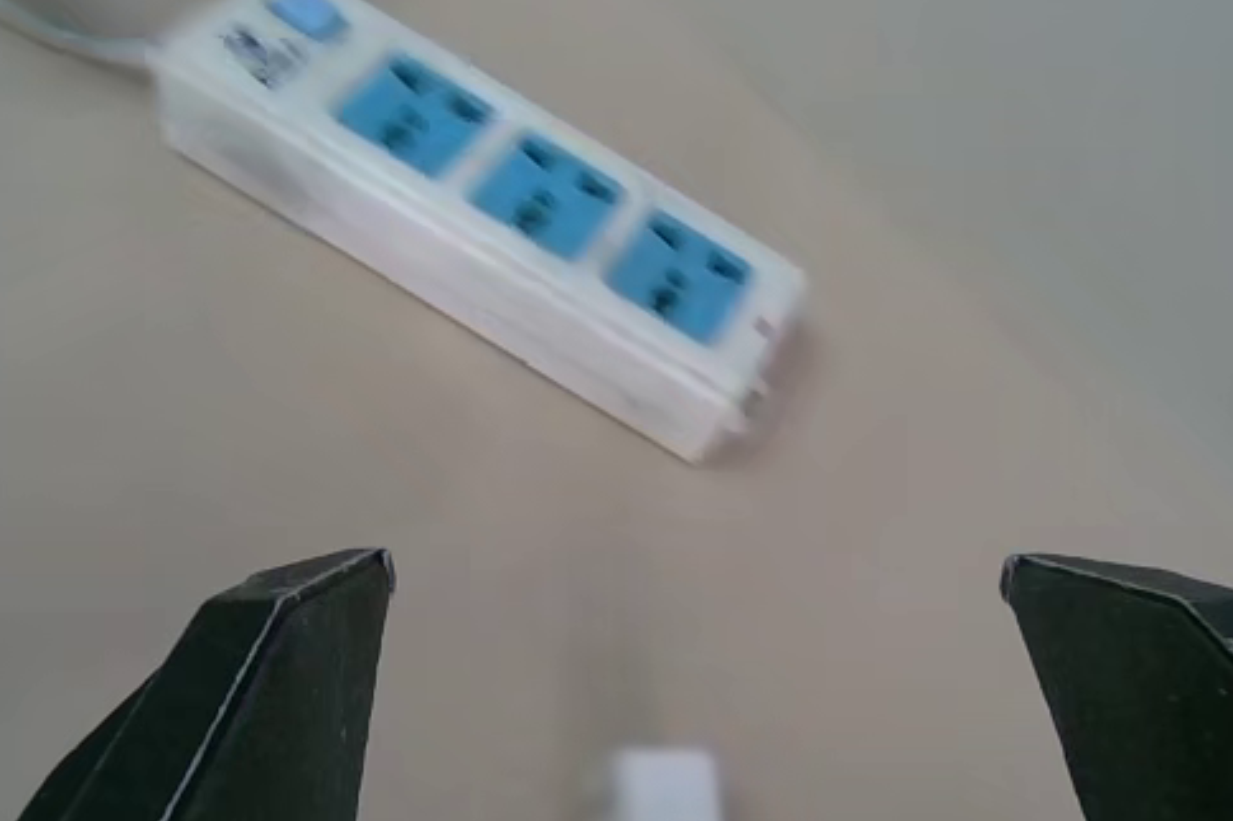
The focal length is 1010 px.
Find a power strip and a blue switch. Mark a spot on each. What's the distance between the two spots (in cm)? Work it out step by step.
Power strip: at (341, 118), depth ~ 26.0 cm
Blue switch: at (296, 3), depth ~ 26.8 cm
Offset in the image plane ~ 3.7 cm
Depth offset = 26.8 - 26.0 = 0.8 cm
Total distance = sqrt(offset in the image plane**2 + depth offset**2) = sqrt(3.7**2 + 0.8**2) = 3.8 cm
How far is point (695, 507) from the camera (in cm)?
28.8
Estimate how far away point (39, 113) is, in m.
0.271
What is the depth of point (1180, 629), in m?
0.075
